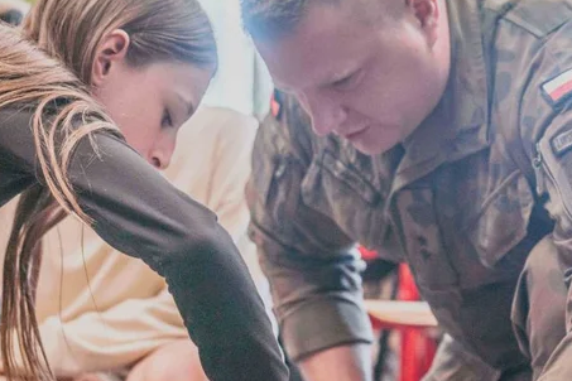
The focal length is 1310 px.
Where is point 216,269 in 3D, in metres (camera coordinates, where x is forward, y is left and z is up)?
(1.11, 0.06, -0.07)

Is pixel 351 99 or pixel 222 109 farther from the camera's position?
pixel 222 109

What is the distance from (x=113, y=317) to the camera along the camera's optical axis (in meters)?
2.06

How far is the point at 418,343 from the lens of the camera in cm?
322

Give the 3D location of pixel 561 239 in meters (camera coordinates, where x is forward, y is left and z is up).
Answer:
(1.42, -0.30, -0.05)

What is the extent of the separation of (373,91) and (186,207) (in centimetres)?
48

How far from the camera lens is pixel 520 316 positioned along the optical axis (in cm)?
156

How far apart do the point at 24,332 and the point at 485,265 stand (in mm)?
581

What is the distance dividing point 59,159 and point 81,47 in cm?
30

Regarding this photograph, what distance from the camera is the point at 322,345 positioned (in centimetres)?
183

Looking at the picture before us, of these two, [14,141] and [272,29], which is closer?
[14,141]

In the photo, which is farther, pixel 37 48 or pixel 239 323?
pixel 37 48

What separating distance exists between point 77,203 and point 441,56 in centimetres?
65

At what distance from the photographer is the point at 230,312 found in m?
1.11

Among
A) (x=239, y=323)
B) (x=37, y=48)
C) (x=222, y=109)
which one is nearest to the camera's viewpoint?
(x=239, y=323)

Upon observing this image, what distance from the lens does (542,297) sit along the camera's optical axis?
146 cm

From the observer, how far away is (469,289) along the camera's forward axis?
173cm

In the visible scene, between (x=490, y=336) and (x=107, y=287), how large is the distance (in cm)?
68

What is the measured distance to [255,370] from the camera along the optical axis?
1114 mm

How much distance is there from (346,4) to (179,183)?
71cm

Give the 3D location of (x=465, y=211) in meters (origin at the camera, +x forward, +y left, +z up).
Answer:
(1.65, -0.23, -0.03)

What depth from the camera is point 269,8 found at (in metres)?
1.52

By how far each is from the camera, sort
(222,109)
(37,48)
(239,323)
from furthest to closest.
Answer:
(222,109) > (37,48) > (239,323)
